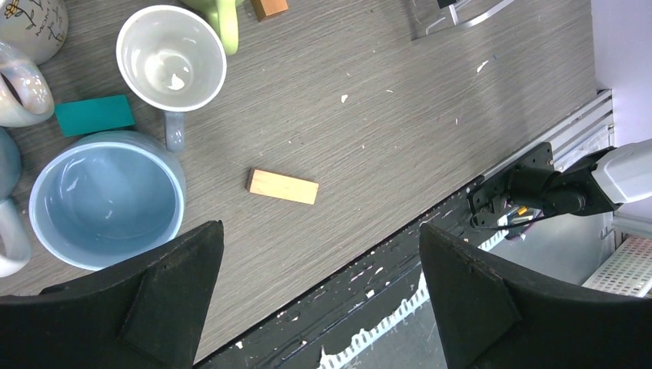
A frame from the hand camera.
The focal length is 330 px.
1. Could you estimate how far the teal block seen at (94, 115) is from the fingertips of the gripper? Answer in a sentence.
Distance is 8.8 inches.
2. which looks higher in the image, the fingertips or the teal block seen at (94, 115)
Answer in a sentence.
The teal block seen at (94, 115) is higher in the image.
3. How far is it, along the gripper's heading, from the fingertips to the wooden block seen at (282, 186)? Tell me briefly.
Still 5.7 inches.
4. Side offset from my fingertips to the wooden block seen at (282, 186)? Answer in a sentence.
That's 1.7 inches to the left.
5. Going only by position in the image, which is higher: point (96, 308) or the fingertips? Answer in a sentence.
In the image, the fingertips appear higher than point (96, 308).
